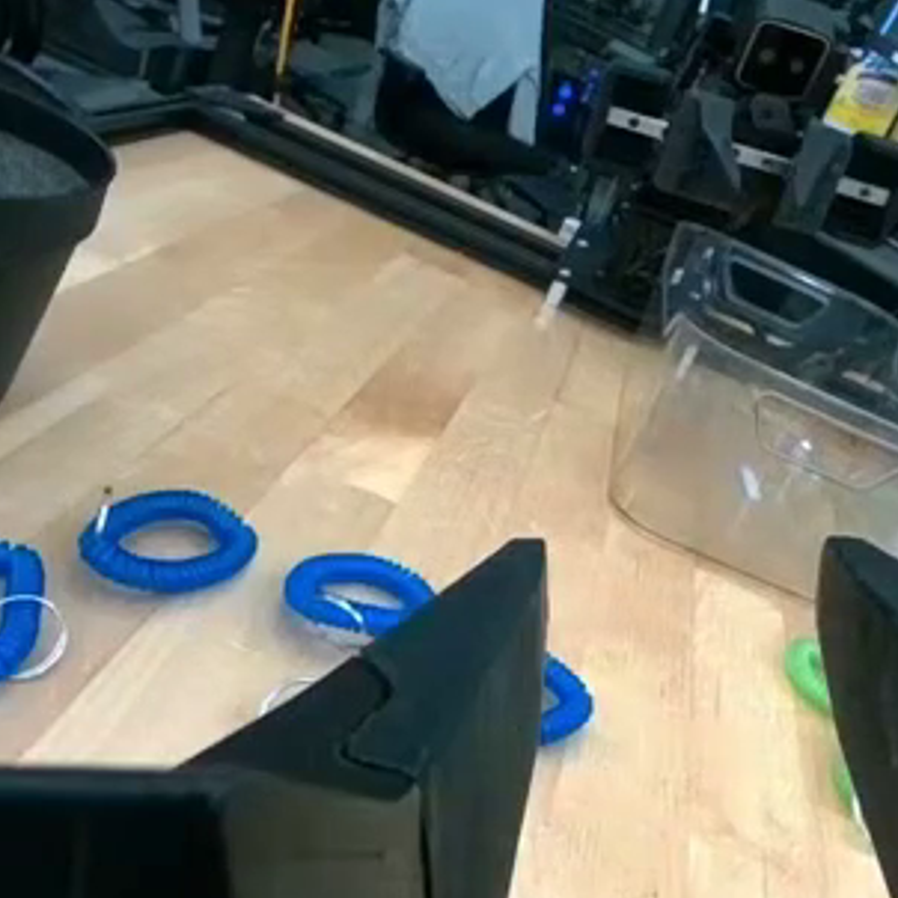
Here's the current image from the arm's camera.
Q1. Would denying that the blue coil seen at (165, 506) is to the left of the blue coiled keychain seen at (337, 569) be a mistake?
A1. yes

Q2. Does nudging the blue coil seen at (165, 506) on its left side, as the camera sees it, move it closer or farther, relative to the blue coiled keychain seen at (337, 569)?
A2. closer

